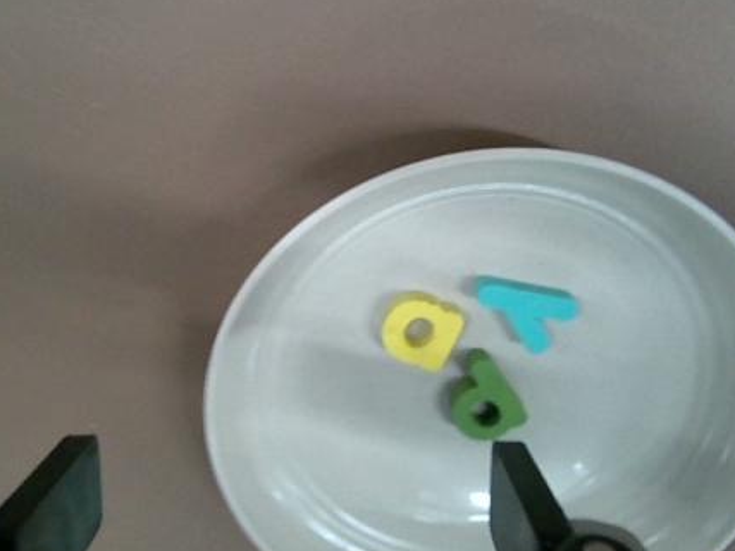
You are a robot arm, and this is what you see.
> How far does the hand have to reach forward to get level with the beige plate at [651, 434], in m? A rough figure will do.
Around 0.08 m forward.
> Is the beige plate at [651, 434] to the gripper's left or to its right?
right
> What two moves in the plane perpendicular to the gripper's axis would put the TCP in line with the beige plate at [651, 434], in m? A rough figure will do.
The gripper should go 0.13 m right and 0.03 m down.
